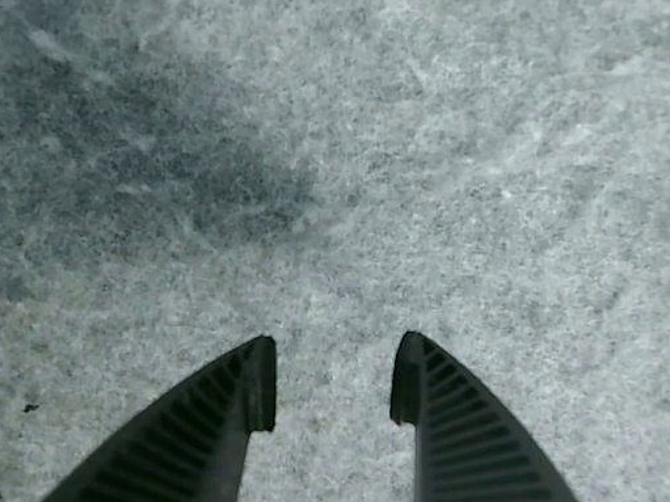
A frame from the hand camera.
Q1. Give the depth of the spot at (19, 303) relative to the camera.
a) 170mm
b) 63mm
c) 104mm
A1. a

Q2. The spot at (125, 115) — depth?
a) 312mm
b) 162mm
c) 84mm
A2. b

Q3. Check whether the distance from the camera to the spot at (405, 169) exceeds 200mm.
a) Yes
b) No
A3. b

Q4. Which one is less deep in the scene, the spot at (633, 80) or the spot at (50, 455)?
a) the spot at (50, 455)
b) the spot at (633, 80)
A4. b

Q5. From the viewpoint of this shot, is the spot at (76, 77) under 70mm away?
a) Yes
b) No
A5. b

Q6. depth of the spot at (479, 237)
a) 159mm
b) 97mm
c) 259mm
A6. a

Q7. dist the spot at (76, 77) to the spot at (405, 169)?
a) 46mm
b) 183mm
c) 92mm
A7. c

